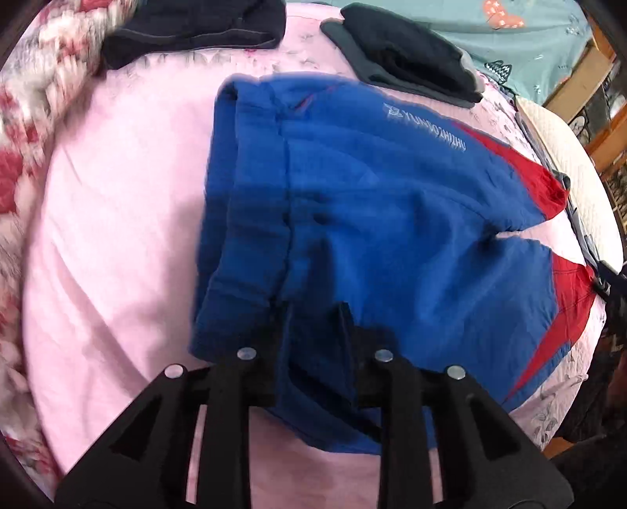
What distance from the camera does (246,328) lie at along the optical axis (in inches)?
4.15

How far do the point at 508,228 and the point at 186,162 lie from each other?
0.295 m

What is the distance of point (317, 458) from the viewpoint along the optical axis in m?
0.104

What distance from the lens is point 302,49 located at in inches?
9.57

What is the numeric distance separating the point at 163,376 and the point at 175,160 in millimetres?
150

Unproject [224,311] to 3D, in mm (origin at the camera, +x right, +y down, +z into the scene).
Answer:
(-41, 28, 105)

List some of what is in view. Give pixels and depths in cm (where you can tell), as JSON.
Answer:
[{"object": "floral quilt", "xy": [31, 117]}, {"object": "pink bedsheet", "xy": [117, 234], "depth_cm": 12.1}, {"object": "teal patterned blanket", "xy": [528, 42]}]

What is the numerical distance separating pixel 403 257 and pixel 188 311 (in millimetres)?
129

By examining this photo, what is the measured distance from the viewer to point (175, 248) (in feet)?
0.424

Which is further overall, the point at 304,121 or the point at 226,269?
the point at 304,121

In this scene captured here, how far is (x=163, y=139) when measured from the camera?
154 millimetres

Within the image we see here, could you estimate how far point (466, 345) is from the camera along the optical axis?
132 mm

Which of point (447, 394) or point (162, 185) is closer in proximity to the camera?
point (447, 394)

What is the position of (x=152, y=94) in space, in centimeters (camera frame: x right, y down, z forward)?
(-16.2, -15.7, 16.5)

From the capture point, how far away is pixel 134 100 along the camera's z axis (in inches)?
6.25

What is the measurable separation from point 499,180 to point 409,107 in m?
0.139

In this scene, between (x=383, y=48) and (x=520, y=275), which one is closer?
(x=520, y=275)

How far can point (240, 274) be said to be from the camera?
0.359ft
